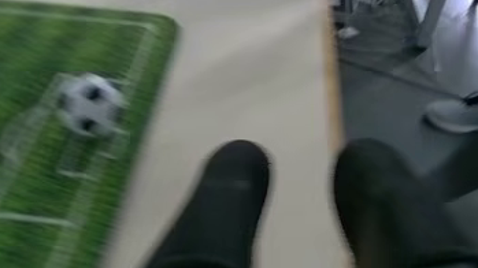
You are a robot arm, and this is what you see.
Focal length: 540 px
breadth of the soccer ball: 1 inch
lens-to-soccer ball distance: 8 inches
